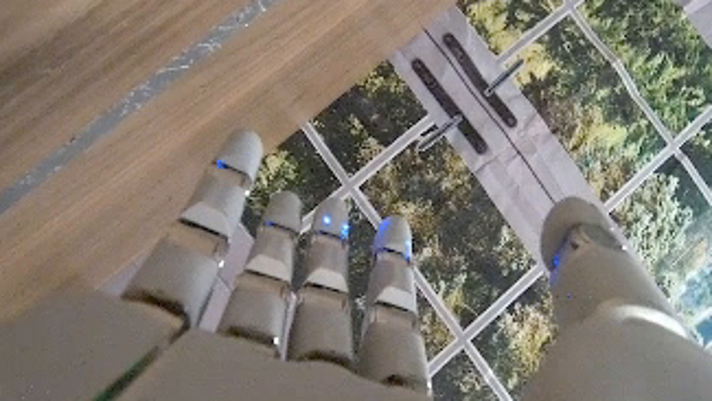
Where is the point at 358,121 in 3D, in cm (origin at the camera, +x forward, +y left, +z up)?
(55.2, -0.5, 7.9)

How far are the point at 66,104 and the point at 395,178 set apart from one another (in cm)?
34.9

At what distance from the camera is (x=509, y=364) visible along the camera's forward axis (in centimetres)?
51.8

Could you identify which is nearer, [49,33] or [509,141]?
[49,33]

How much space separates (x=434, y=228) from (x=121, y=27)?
1.231 ft

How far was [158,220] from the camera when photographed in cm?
46.7

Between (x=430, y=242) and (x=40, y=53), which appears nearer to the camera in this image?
(x=40, y=53)

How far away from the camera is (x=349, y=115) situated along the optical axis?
0.553m

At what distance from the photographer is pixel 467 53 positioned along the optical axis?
0.566 meters

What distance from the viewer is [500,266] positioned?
53.0 cm

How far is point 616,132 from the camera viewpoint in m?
0.559

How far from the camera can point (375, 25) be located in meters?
0.451

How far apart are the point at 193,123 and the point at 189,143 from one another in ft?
0.090

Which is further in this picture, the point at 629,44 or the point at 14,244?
the point at 629,44

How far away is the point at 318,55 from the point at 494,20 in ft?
0.863

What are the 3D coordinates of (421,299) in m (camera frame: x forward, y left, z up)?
(0.523, -0.074, -0.101)

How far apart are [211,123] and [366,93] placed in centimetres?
22.6

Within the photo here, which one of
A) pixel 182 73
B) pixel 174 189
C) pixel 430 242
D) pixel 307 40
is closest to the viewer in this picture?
pixel 182 73

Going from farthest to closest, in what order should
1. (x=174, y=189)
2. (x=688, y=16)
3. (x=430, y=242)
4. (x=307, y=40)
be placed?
(x=688, y=16), (x=430, y=242), (x=174, y=189), (x=307, y=40)

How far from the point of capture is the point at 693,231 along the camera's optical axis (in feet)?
1.797

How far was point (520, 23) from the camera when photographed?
57.5 centimetres

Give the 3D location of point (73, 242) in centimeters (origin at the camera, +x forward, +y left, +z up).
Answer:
(37.5, 20.6, -3.0)

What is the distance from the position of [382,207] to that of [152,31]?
0.330 meters
